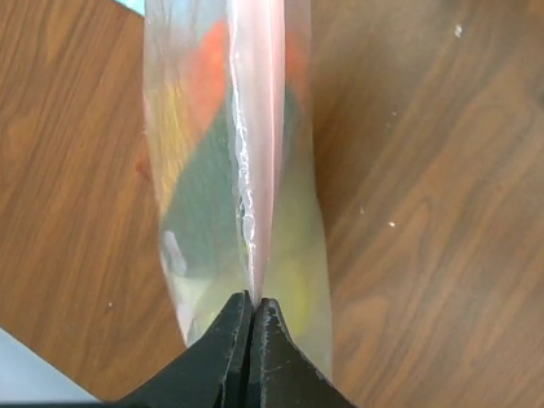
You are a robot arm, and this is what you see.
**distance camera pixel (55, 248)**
roughly 19.6 in

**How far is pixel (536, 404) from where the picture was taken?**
roughly 15.1 in

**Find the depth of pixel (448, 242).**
roughly 15.3 in

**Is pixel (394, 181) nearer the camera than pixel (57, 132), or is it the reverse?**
pixel (394, 181)

